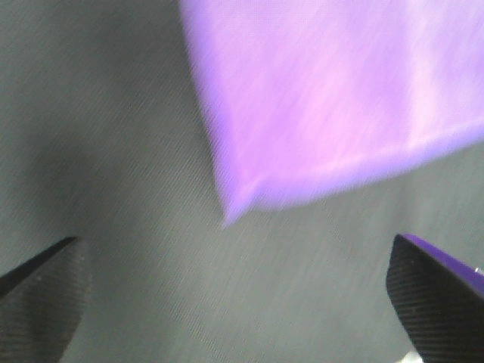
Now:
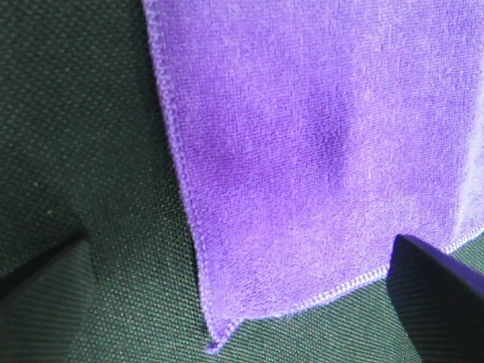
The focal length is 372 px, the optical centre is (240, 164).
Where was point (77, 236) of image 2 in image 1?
moved
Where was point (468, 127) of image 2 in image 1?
[398, 111]
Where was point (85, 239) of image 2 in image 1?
moved
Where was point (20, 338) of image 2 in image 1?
on the gripper
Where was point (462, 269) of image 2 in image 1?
on the gripper
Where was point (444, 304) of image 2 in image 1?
on the gripper
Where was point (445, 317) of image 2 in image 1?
on the gripper
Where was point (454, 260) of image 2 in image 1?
on the gripper
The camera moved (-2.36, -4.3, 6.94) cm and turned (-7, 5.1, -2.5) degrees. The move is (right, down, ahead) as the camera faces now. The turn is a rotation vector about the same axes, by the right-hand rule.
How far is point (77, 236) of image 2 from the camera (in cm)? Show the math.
Match in image 1: it moved, so can't triangulate
Estimated depth ≈ 11.4 cm
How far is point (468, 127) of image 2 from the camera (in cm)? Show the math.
Match in image 1: (398, 111)
Lens distortion: small
Without the rotation = (398, 111) rotated by (7, -5.1, 2.5) degrees = (367, 72)
Shift in x = 367 - 468 = -101 px
Pixels from centre = 367 - 240 = 127 px
Depth = (focal length × move right - pixels from centre × move ahead) / shift = (372 × (-2.36) - 127 × 6.94) / (-101) = (-877.92 - 881.38) / (-101) = -1759.3 / (-101) = 17.4 cm
